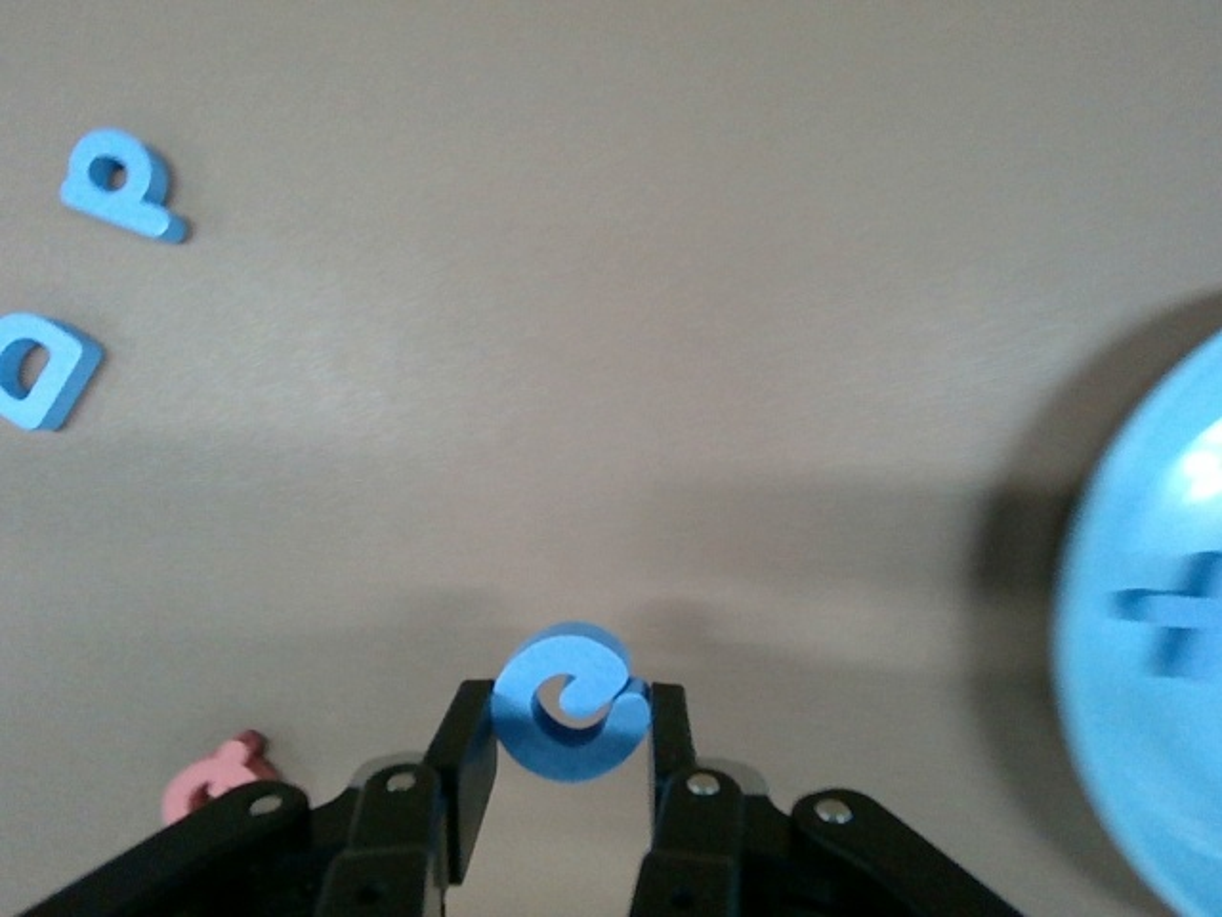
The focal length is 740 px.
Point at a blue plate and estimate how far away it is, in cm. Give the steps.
Position in the image: (1138, 593)
Edge pixels: (1137, 407), (1137, 872)
Size in the image = 872 - 407 = 465 px
Physical size ≈ 12.2 cm
Depth = focal length * physical size / size in the image = 740 * 12.2 / 465 = 19.4 cm
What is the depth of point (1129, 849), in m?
0.194
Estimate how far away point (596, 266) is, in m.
0.218
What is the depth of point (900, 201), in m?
0.215
